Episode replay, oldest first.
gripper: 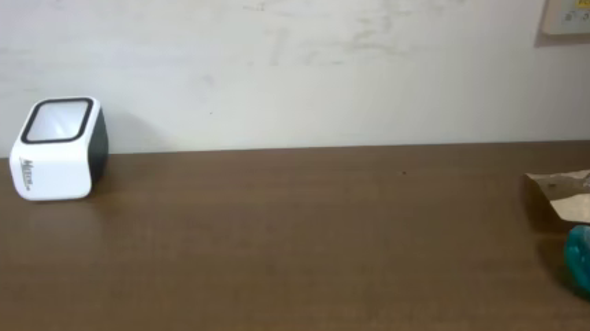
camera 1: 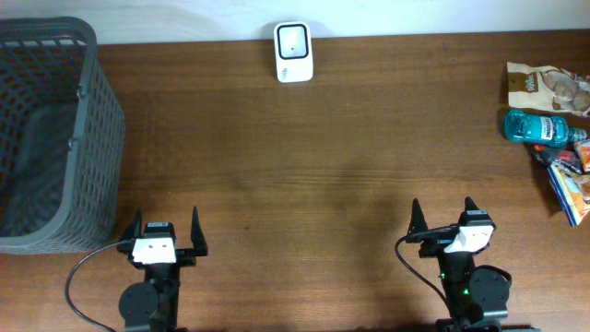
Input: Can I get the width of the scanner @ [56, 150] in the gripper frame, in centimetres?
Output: ~11.0 cm.
